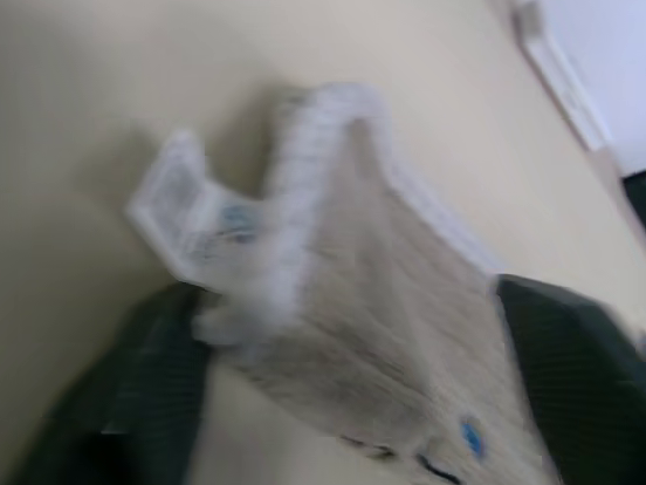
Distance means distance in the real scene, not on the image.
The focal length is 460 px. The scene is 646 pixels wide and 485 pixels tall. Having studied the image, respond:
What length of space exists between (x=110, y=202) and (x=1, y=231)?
0.018 m

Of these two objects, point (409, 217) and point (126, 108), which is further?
point (409, 217)

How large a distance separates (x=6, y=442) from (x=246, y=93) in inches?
3.59

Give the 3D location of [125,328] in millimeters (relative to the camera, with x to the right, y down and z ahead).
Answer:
(-32, 14, 73)

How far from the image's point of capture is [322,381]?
89 mm

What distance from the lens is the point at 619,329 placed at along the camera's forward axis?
0.073 m

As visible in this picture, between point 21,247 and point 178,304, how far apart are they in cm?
2.8

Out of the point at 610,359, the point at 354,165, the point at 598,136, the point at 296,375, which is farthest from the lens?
the point at 598,136

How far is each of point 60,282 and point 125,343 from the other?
0.74 inches

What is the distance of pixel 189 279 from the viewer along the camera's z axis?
0.276 ft

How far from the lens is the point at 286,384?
0.087 metres

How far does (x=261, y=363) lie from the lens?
0.085 metres

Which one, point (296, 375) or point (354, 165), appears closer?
point (296, 375)

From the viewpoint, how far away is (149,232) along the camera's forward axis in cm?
8.6

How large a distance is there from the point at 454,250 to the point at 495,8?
316 mm

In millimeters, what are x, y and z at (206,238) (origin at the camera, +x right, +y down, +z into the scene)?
(-23, -1, 89)

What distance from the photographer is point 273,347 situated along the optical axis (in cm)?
8.5

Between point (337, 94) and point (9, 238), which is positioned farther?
point (337, 94)

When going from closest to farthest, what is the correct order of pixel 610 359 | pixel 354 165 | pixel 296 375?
1. pixel 610 359
2. pixel 296 375
3. pixel 354 165

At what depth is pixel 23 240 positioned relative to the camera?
7.7cm

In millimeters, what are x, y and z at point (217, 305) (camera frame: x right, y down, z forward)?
(-19, 12, 84)

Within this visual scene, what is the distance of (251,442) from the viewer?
8.3 centimetres

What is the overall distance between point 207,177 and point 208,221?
0.012m
